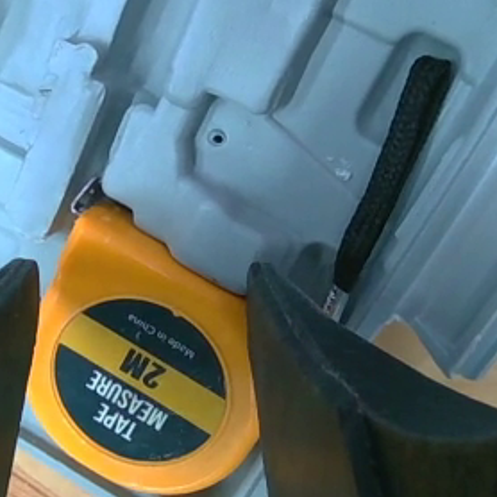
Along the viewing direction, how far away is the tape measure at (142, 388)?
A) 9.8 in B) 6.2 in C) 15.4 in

B) 6.2 in

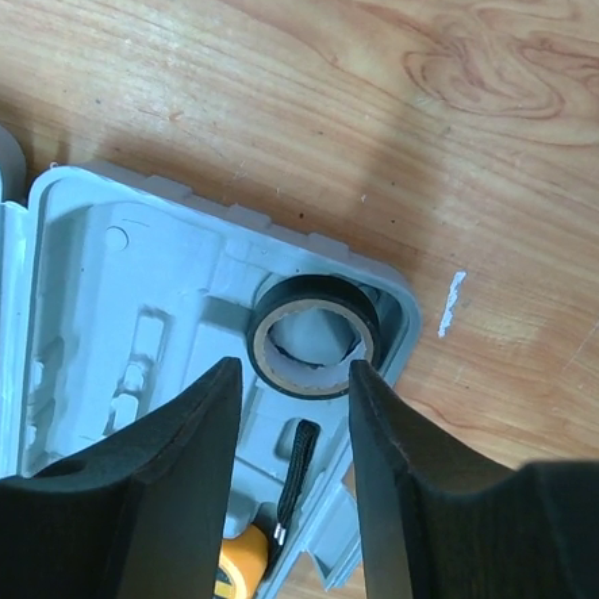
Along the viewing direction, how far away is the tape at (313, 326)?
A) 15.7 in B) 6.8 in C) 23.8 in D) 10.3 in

B) 6.8 in

